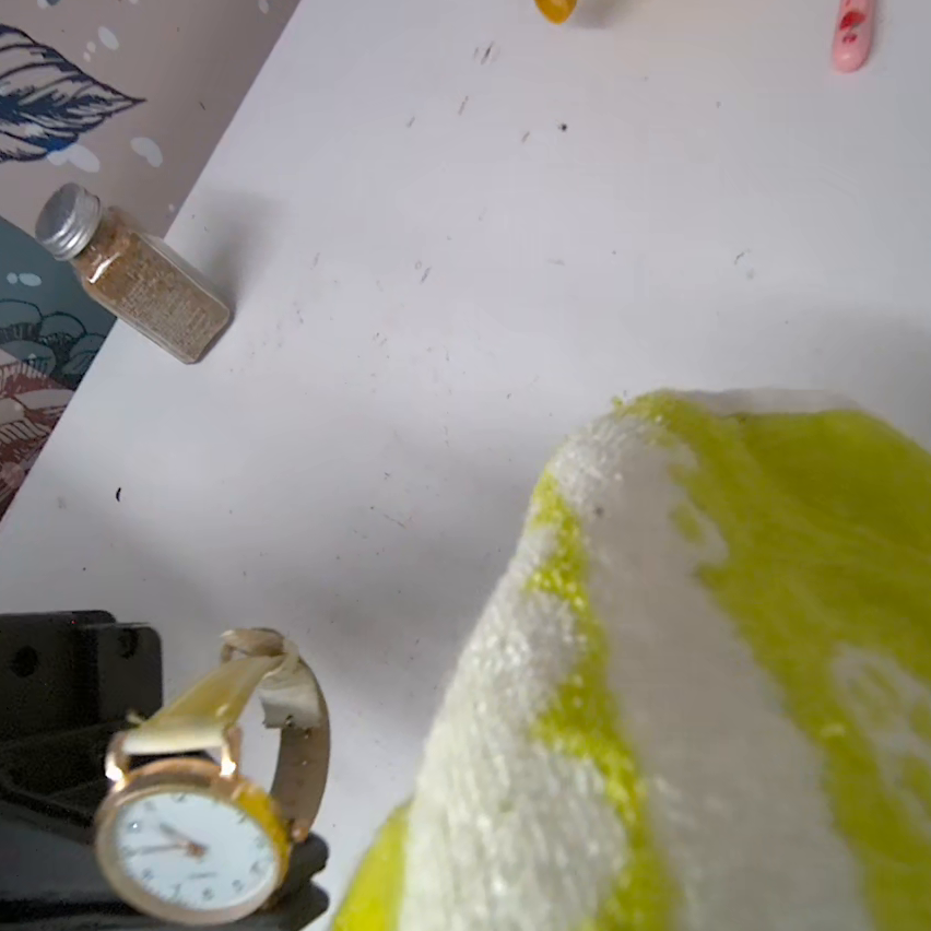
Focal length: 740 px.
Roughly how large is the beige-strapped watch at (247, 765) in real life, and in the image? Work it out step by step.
True span ≈ 5.9 cm
Edge pixels: (114, 889), (322, 697)
Span in pixels = sqrt((322 - 114)^2 + (889 - 697)^2) = 283 px
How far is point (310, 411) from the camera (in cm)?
45.4
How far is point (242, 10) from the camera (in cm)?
64.0
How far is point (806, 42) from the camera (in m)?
0.363
